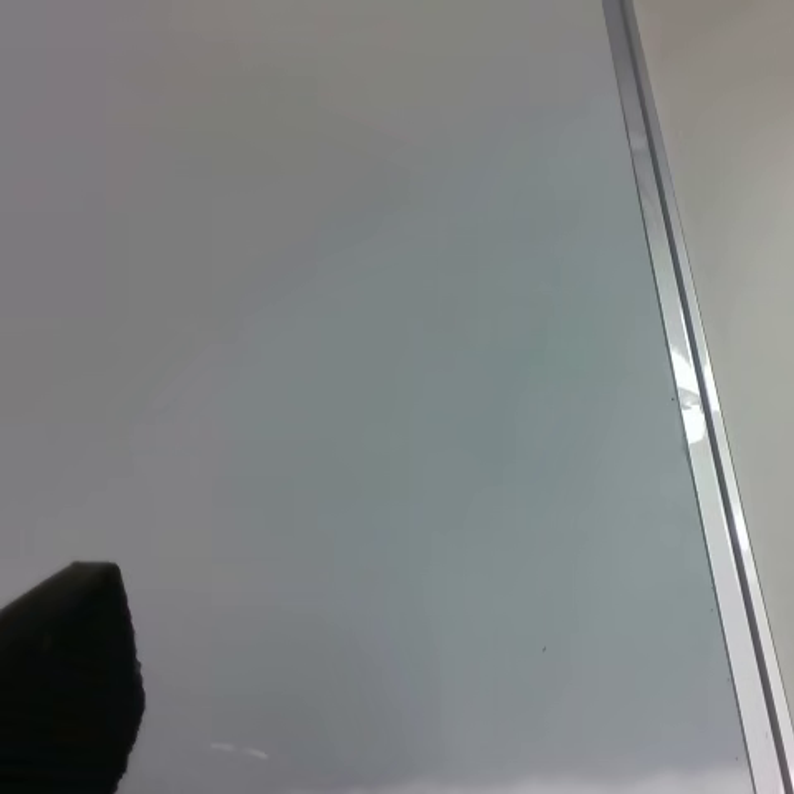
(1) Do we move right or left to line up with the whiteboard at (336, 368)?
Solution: left
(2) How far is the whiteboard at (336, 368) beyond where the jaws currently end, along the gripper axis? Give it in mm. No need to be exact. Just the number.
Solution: 354
